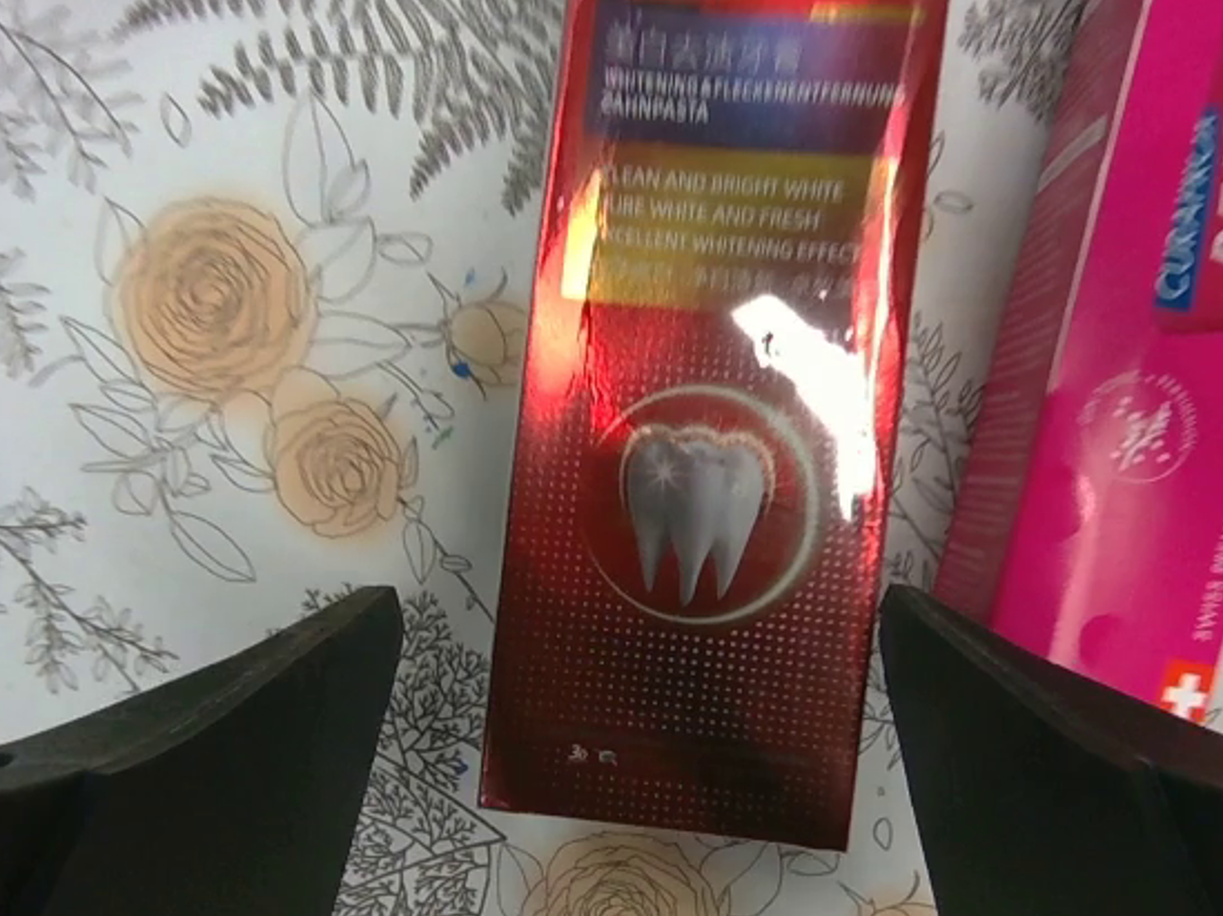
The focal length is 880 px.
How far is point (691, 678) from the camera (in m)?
0.13
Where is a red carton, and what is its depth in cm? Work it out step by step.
Pixel: (740, 150)
Opposite edges: (526, 357), (895, 400)
Size in pixels = sqrt((895 - 526)**2 + (400 - 357)**2) = 371 px
Actual size ~ 5.3 cm
Depth = focal length * actual size / size in pixels = 880 * 5.3 / 371 = 12.6 cm
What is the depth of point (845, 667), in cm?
12.6
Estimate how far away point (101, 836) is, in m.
0.07
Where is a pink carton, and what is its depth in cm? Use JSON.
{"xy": [1126, 431], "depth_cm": 12.6}
